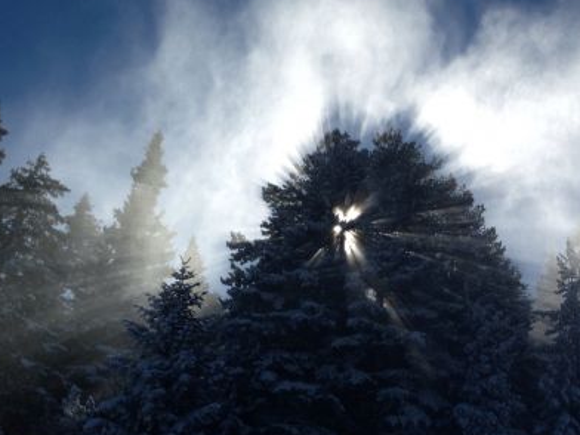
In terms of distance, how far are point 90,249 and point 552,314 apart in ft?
98.6

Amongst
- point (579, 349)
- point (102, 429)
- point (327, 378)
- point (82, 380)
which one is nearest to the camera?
point (102, 429)

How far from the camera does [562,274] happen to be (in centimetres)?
2236

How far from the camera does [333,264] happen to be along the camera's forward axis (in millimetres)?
19872

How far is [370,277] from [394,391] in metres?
4.58

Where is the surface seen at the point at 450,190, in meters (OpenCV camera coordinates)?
(7.91, -1.35, 23.96)

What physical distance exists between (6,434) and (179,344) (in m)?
8.53

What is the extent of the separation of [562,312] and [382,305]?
902 centimetres

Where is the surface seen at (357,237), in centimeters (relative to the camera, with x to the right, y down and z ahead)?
(293, 87, 2122)

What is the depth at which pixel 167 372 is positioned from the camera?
13757 mm

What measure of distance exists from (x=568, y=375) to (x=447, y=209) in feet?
29.9

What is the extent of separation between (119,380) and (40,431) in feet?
16.8

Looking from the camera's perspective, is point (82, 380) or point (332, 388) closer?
point (332, 388)

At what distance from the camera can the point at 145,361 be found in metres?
14.0

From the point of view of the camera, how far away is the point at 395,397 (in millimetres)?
16606

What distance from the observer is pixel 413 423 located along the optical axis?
1649 cm

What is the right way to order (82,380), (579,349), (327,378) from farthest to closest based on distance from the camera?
(82,380) > (579,349) > (327,378)

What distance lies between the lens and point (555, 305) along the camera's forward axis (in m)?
35.7

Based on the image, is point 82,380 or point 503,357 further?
point 82,380

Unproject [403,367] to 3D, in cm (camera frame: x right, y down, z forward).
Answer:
(440, 583, 1858)

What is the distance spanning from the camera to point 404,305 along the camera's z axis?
2015 cm

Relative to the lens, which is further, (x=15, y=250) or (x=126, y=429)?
(x=15, y=250)

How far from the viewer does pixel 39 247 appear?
1008 inches
